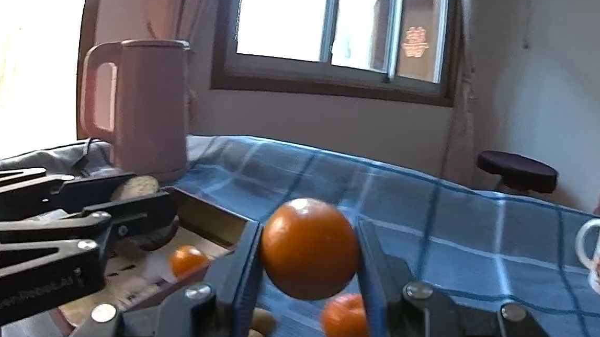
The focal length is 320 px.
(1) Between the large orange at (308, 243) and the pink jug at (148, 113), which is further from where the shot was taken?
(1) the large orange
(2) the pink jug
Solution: 2
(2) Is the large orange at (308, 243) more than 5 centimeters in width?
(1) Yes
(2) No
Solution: 2
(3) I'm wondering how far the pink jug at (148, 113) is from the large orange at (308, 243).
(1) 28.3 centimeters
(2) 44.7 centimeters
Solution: 2
